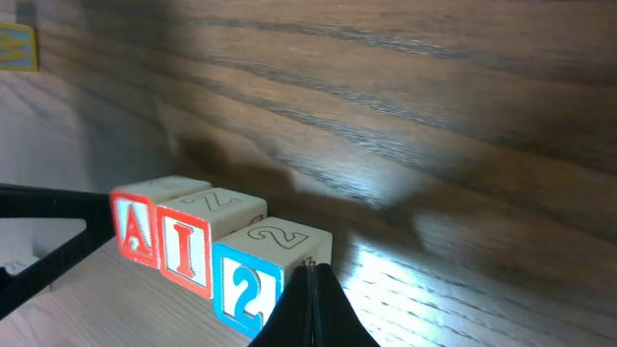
Operator: So how far away from us is the spot at pixel <492, 142> in this picture? Reply in plain English.
Robot: I'd estimate 8.4 centimetres.
Operator: Is the spot at pixel <95, 115> less than 41 centimetres away from where the picture was taken? Return a boolean.
Robot: True
Operator: Which one's further back, the spot at pixel <349, 318> or the spot at pixel <100, 168>? Reply in plain English.
Robot: Probably the spot at pixel <100, 168>.
